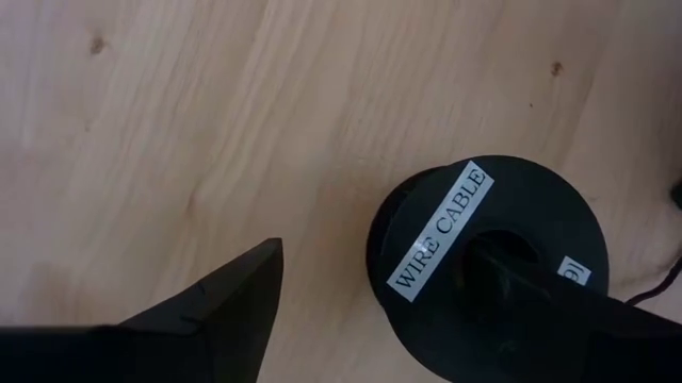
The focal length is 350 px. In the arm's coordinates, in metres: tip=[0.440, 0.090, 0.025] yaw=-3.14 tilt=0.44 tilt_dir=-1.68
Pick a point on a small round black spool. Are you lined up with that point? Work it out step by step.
Small round black spool: pixel (534, 217)
Where the gripper would land: (375, 255)
Gap right in the picture ≈ 0.045 m
Gap up in the picture ≈ 0.012 m
Picture right, in the arm's axes = (cos(yaw), sin(yaw)) = (cos(-3.14), sin(-3.14)) = (-1.000, -0.002)
Picture up, in the arm's axes = (-sin(yaw), cos(yaw)) = (0.002, -1.000)
Move = gap right · picture right + gap up · picture up = 0.045 · (-1.000, -0.002) + 0.012 · (0.002, -1.000) = (-0.045, -0.012) m
New position = tip + move = (0.440, 0.090) + (-0.045, -0.012) = (0.395, 0.078) m
Length of the move = √((-0.045)² + (-0.012)²) = 0.047 m
Lined up (within 0.02 m)? 0.047 ≥ 0.02, so no
